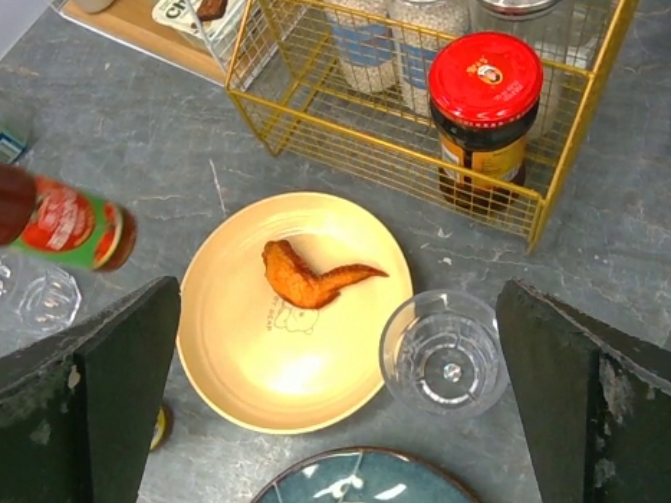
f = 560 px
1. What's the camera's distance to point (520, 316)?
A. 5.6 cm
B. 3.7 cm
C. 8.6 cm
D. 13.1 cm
D. 13.1 cm
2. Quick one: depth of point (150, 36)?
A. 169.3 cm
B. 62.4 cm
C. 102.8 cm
B. 62.4 cm
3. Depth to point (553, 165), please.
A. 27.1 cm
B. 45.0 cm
B. 45.0 cm
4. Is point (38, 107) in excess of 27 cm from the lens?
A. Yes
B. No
A. Yes
